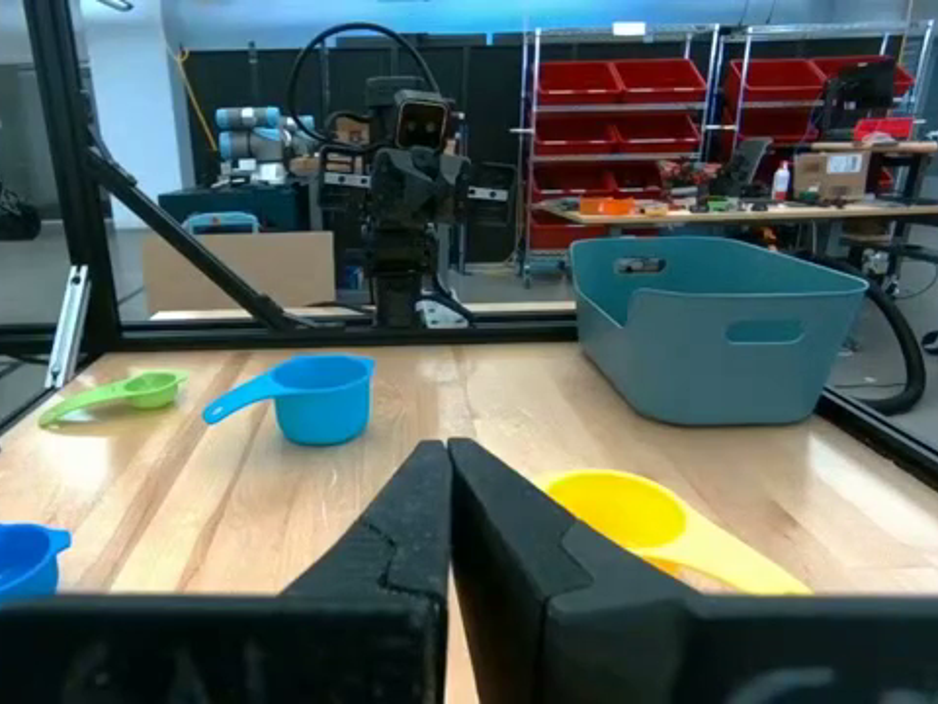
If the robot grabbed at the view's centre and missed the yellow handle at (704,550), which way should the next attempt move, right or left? Right
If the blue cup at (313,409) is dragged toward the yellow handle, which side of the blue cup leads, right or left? Right
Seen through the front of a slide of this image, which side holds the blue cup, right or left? Left
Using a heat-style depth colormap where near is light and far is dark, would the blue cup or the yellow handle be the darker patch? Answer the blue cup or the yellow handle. The blue cup
